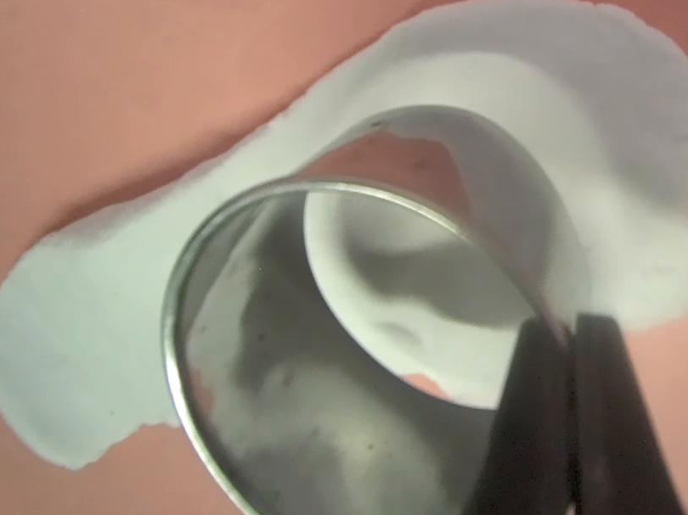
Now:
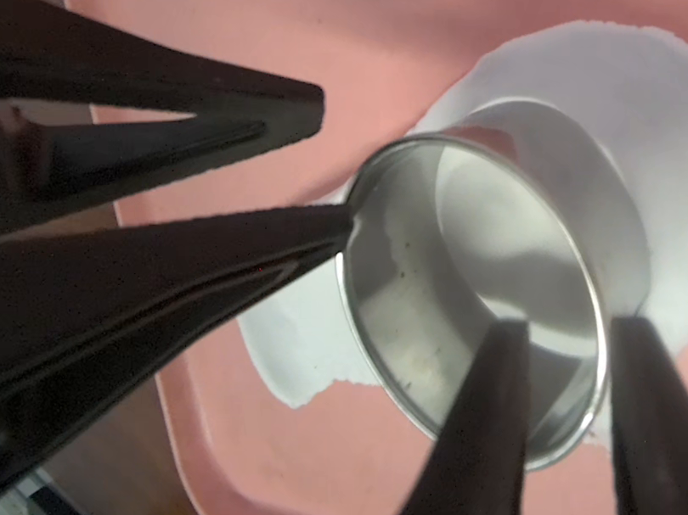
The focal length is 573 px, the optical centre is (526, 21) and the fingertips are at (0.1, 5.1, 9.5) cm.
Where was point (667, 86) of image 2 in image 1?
[623, 70]
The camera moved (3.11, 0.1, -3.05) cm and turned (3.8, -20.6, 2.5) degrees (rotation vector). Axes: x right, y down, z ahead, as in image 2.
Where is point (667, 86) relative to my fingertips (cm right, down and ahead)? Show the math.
In image 1: (623, 70)
Lens distortion: small
Without the rotation = (623, 70) rotated by (-3.8, 20.6, -2.5) degrees = (865, 109)
Shift in x = 865 - 667 = 198 px
Pixels from centre = 865 - 526 = 339 px
Depth = (focal length * move right - pixels from centre * move ahead) / shift = (573 * 3.11 - 339 * (-3.05)) / 198 = (1782.03 - (-1033.95)) / 198 = 2815.98 / 198 = 14.2 cm
Right of the camera = (x - centre x) * depth / focal length = (667 - 526) * 14.2 / 573 = 3.5 cm
Down from the camera = (y - centre y) * depth / focal length = (86 - 21) * 14.2 / 573 = 1.6 cm
Offset = (right, down, depth) - fingertips = (3.5, 1.6, 14.2) - (0.1, 5.1, 9.5) = (3.4, -3.5, 4.7) cm
Is that point where the fingertips would close? no
